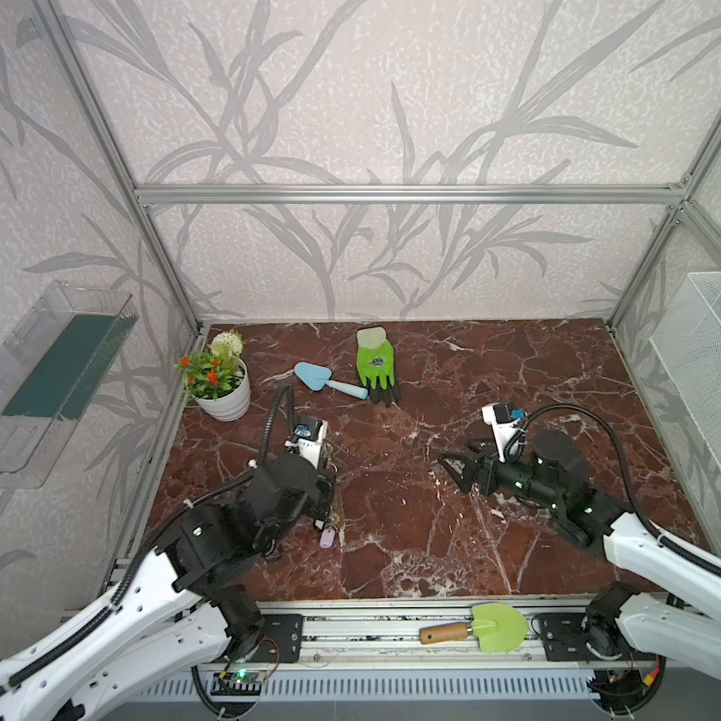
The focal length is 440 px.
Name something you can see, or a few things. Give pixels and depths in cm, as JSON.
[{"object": "green toy shovel wooden handle", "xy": [500, 620], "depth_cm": 76.0}, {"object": "green black garden glove", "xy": [375, 352], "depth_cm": 115.5}]
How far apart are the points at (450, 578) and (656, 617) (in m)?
0.332
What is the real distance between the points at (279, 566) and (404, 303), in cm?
72.1
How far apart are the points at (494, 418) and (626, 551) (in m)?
0.251
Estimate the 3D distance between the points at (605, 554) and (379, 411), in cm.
57.5
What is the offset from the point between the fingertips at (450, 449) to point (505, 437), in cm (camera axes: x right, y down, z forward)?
7.7, -3.2, -7.1
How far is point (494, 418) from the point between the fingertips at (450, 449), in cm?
11.3
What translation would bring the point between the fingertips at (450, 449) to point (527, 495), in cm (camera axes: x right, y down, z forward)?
10.4, 5.2, -9.9
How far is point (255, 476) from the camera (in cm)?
50.2
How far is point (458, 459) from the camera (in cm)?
69.2
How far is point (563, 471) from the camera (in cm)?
60.4
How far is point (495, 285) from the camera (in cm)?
118.5
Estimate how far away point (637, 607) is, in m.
0.631
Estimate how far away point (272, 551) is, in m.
0.532
